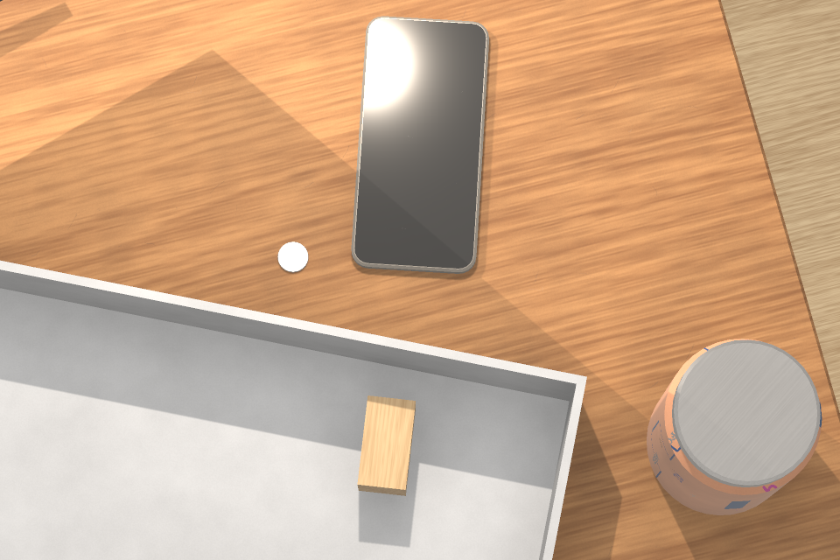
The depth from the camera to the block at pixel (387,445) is 1.57m.
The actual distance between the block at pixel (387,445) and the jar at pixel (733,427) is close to 0.21m.
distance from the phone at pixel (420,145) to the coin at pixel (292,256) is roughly 0.10m
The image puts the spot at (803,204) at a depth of 2.45m.
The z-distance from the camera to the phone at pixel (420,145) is 1.63m.
